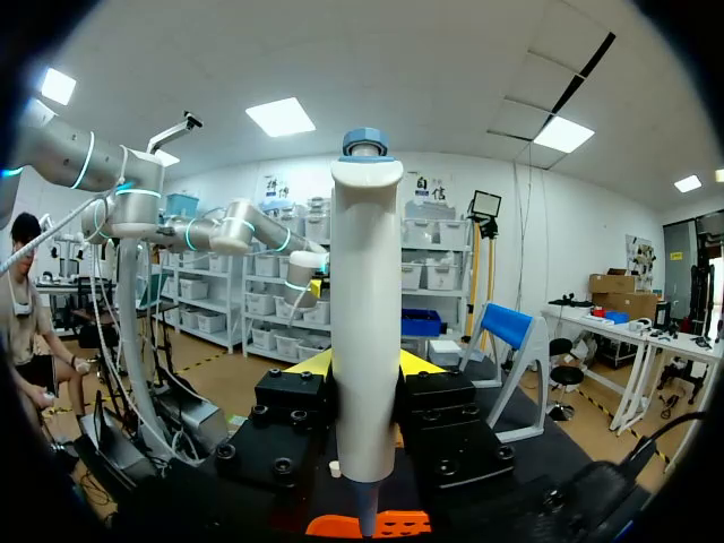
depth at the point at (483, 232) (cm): 221.3
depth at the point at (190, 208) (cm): 286.9
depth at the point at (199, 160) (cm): 280.7
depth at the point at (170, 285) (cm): 274.8
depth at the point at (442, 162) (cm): 268.5
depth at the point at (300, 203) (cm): 292.8
